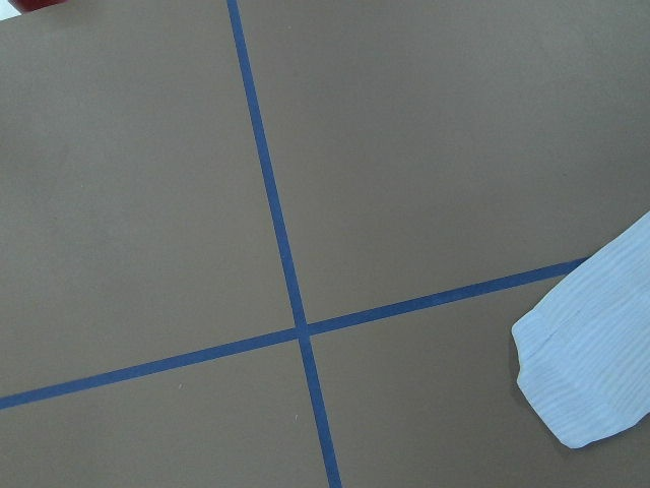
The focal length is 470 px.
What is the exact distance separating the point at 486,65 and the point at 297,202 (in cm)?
21.9

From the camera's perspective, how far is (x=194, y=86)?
1.523ft

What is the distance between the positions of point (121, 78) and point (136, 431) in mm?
336

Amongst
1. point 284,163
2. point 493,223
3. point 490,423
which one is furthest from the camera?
point 284,163

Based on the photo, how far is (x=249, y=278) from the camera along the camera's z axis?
42.1 cm

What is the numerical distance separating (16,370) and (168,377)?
0.464 ft

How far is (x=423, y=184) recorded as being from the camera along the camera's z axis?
42.4cm

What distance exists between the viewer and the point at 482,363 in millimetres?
390

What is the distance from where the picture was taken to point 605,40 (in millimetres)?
437

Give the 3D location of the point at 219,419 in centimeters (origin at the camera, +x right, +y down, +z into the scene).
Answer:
(-8.9, 14.6, 39.9)

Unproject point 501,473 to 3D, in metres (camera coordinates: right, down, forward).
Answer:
(0.139, 0.179, 0.372)

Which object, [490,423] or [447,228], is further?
[447,228]

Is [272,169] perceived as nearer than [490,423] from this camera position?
No

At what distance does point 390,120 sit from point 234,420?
0.984 feet

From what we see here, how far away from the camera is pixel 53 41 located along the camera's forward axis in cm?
49.0

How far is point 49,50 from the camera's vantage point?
1.601 feet

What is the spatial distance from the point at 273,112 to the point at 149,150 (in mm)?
125

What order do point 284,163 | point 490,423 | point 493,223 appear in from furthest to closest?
point 284,163
point 493,223
point 490,423

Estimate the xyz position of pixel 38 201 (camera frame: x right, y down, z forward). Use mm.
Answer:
(-277, -43, 454)

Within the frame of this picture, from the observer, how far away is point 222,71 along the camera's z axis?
0.47m

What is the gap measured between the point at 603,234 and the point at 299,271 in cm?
26.3

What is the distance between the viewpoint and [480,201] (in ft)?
1.37

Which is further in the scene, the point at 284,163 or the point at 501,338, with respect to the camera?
the point at 284,163
